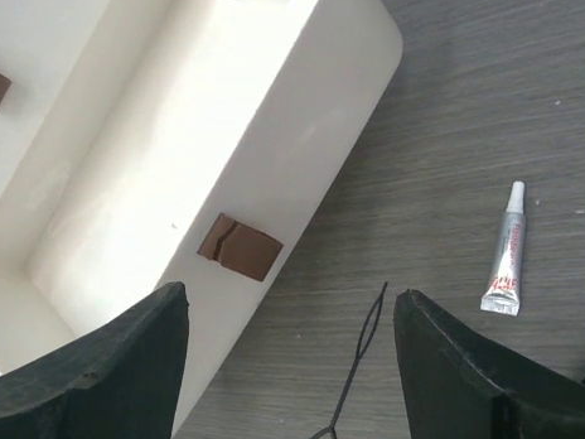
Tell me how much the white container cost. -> Can't tell from the photo
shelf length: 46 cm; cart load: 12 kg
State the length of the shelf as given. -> 46 cm
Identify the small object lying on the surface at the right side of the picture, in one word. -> Tube
In terms of distance from the camera, does the small white tube seen at 507,250 exceed point 467,56? -> No.
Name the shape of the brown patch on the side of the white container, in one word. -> Rectangular
Depth check: which is nearer the camera, point 285,71 or point 578,316? -> point 285,71
